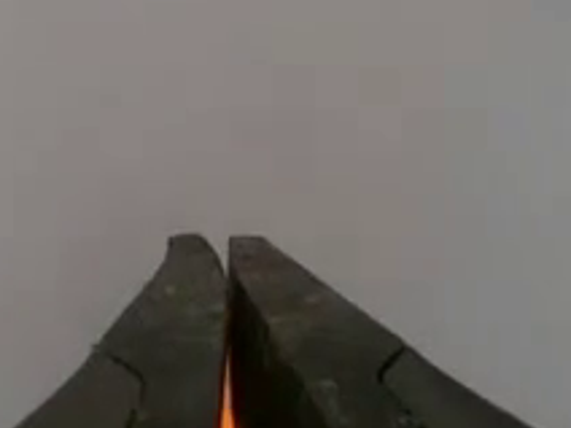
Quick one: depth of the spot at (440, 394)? ~7.1 cm
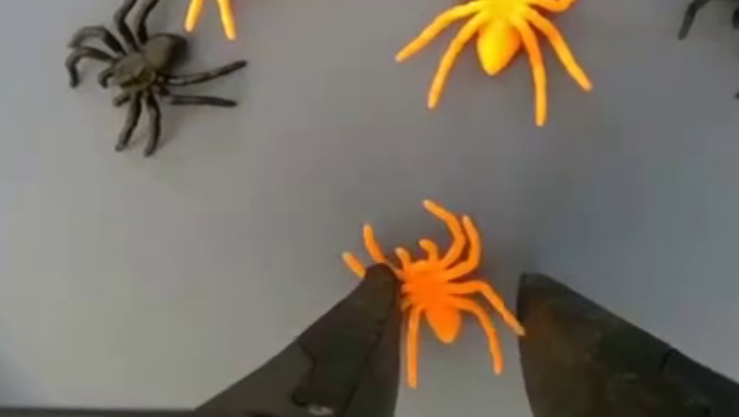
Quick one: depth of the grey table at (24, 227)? ~13.4 cm
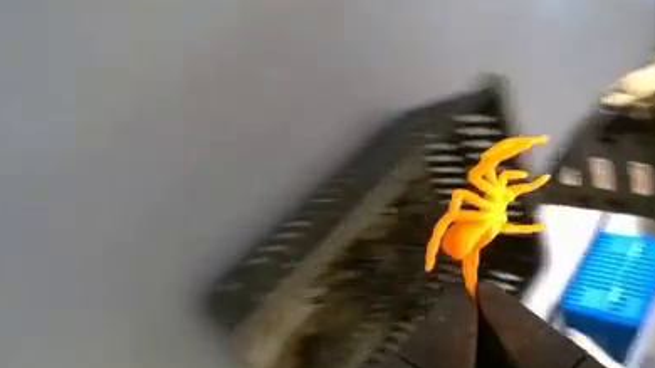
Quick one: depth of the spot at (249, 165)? ~21.8 cm
